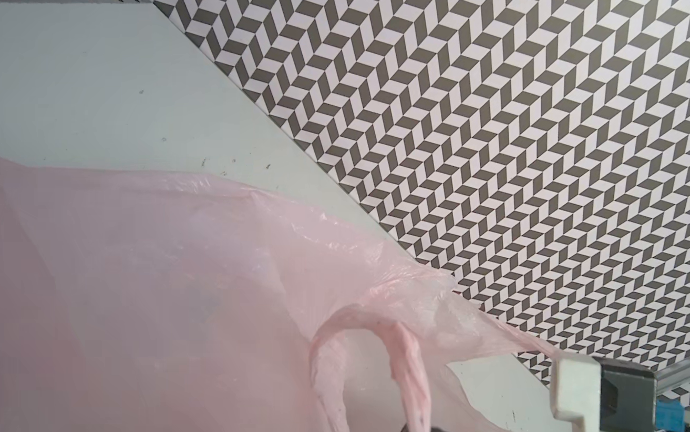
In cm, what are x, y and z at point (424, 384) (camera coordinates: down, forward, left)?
(4.1, 8.6, -2.1)

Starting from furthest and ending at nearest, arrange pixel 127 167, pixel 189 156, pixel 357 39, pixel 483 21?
pixel 357 39, pixel 483 21, pixel 189 156, pixel 127 167

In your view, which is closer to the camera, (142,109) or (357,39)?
(142,109)

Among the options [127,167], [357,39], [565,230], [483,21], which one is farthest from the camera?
[565,230]

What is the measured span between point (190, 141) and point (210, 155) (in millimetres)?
23

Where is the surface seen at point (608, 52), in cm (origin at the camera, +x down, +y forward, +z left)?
(-21.9, 45.9, -37.5)

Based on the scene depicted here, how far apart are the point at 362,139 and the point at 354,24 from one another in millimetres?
154

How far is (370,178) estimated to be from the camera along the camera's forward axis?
0.628m

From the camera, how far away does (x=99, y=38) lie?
449 mm

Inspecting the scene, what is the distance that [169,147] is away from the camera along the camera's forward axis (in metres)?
0.420

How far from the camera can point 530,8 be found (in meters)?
0.463

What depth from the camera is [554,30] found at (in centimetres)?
46.6

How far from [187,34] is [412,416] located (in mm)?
628

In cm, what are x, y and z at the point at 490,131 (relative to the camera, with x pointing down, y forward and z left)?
(-12.7, 54.8, -24.0)

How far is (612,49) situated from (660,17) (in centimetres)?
6.3

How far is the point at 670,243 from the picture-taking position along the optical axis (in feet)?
1.815

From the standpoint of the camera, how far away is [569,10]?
452mm

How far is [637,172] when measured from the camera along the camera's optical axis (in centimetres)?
51.6

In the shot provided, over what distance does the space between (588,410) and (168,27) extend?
0.638 meters

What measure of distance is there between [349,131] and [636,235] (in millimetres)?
544

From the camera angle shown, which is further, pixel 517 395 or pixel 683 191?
pixel 517 395

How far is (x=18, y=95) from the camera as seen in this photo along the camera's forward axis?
351mm

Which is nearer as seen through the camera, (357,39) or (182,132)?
(182,132)
